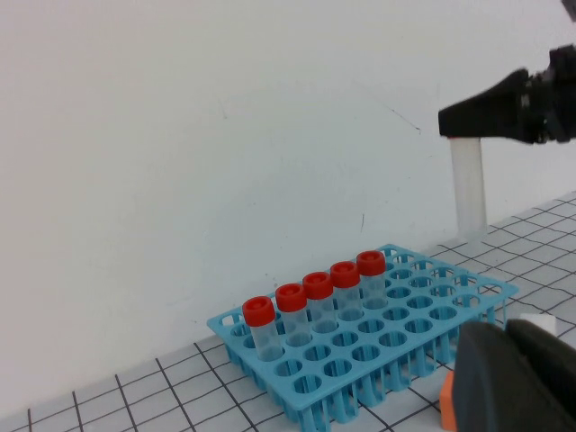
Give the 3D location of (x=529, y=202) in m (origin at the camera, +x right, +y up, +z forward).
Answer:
(0.391, 0.030, 0.899)

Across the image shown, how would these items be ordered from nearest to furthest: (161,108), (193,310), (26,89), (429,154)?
(26,89) → (161,108) → (193,310) → (429,154)

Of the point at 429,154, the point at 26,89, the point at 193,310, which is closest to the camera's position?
the point at 26,89

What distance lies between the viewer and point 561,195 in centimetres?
93.2

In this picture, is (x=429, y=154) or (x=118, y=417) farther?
(x=429, y=154)

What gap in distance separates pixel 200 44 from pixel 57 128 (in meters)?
0.18

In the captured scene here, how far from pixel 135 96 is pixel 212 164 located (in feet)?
0.37

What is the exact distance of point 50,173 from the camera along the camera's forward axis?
0.57 metres

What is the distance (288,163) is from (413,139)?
194 mm

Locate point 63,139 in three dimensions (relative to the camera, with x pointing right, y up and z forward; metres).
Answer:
(-0.232, 0.084, 0.567)

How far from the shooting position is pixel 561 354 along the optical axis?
0.311 ft

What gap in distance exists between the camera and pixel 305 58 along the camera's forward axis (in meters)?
0.66

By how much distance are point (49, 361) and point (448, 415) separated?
1.410 feet

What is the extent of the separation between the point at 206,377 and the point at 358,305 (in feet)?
0.64

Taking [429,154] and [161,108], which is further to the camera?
[429,154]

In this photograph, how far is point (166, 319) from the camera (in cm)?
66.6

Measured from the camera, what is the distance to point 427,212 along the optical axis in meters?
0.81

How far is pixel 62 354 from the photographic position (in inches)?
24.42

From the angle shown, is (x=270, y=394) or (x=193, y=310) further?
(x=193, y=310)

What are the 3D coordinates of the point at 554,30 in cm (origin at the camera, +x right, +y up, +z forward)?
(40.0, 28.9, 83.2)

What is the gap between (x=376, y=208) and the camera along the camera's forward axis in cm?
76.4

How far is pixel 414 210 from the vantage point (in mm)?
794

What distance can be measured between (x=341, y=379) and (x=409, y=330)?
0.11 m
